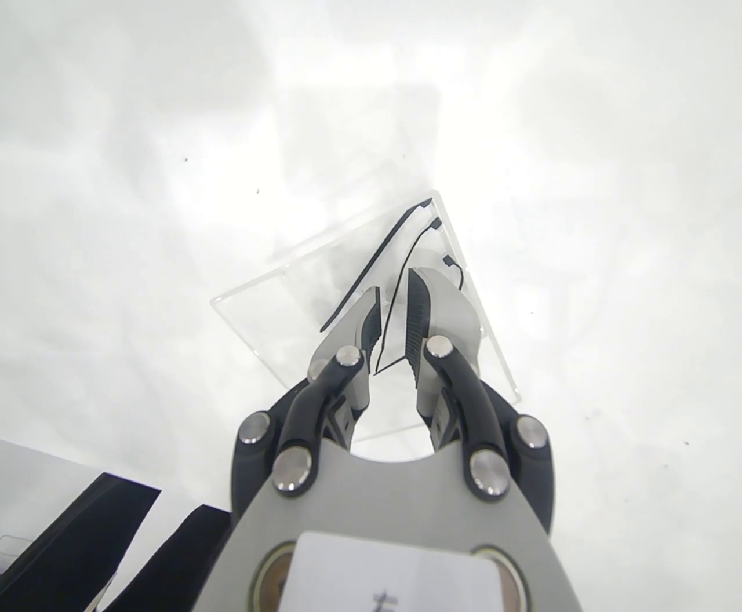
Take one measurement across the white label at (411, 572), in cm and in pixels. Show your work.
Physical size ≈ 3.8 cm
Edges: (289, 572), (497, 572)
Size in pixels = 497 - 289 = 208 px
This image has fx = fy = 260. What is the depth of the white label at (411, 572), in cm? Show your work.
Depth = focal length · physical size / size in pixels = 260 · 3.8 / 208 = 4.8 cm
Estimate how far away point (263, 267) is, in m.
0.137
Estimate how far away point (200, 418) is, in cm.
19.8
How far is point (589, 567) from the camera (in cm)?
24.6
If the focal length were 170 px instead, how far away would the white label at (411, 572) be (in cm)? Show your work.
Depth = focal length · physical size / size in pixels = 170 · 3.8 / 208 = 3.1 cm
